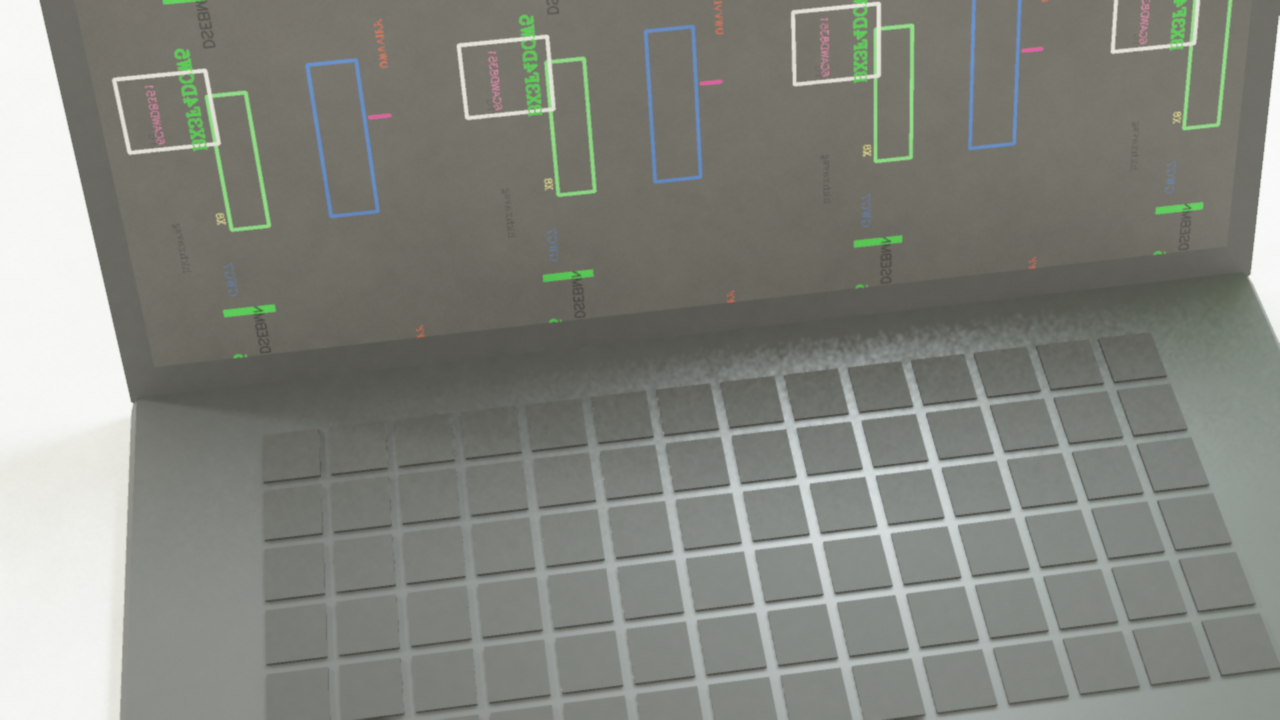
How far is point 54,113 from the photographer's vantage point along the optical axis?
60.1 centimetres

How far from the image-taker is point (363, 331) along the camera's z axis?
0.515m

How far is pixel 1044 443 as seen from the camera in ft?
1.656

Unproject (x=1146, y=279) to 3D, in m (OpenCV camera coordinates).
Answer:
(0.154, -0.025, 0.540)

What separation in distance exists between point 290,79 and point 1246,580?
29.1cm

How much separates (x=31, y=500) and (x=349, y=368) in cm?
9.8

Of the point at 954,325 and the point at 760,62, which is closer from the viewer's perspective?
the point at 760,62

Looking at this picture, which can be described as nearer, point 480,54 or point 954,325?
point 480,54

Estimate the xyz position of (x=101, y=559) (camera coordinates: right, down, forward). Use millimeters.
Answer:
(-152, 56, 498)

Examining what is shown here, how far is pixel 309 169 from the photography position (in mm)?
490

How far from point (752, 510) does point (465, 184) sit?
4.79 inches

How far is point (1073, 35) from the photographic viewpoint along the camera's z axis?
50.0cm

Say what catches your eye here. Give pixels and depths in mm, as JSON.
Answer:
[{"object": "laptop", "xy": [687, 356], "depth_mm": 524}]

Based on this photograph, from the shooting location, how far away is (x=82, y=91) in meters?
0.473

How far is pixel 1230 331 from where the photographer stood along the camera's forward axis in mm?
529

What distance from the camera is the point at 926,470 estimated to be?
1.638 ft

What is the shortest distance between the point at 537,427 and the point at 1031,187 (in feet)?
0.528
